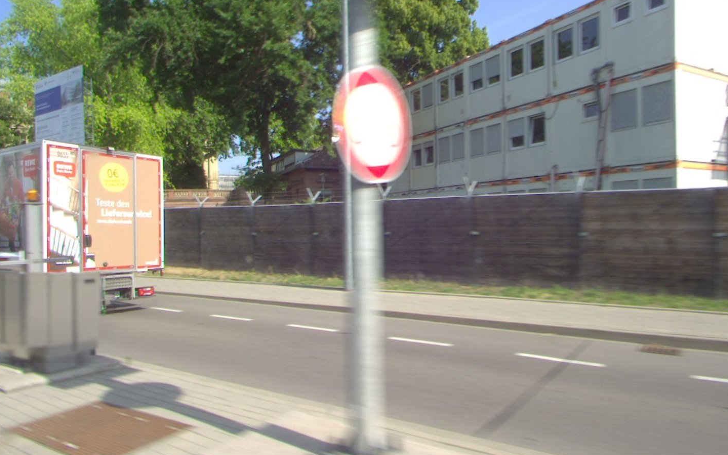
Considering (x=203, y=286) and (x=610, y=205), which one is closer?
(x=610, y=205)

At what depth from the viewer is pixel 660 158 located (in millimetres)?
14706

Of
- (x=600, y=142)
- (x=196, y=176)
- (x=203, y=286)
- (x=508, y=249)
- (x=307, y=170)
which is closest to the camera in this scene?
(x=508, y=249)

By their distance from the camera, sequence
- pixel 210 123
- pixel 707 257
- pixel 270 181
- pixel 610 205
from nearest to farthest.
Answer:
pixel 707 257
pixel 610 205
pixel 270 181
pixel 210 123

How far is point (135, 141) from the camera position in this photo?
42.6 metres

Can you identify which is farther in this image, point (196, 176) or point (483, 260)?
point (196, 176)

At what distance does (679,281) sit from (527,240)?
9.98 feet

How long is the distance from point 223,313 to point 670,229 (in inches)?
347

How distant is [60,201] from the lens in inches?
343

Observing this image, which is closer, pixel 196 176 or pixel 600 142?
pixel 600 142

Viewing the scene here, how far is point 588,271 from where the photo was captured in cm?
1017

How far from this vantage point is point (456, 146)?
23.6 meters

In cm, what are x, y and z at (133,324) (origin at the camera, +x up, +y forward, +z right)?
(-162, 909, -399)

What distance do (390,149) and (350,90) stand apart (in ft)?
1.45

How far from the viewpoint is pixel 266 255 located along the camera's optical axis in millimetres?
15926

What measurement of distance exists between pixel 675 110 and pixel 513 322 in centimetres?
1047

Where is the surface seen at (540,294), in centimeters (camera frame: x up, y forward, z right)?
(-128, 975, 351)

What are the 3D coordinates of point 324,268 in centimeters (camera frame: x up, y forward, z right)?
(-112, 1442, -110)

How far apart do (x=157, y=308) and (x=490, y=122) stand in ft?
51.2

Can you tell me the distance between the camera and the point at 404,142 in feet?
9.59

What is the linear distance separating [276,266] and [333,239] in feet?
7.88

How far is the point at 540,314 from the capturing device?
8.34 metres

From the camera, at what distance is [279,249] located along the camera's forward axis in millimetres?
15570
